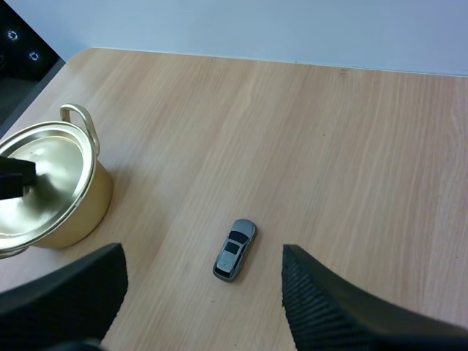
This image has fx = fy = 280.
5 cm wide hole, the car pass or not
Yep.
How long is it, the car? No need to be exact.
7 cm.
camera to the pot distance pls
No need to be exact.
32 cm.
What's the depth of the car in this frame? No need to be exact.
28 cm.
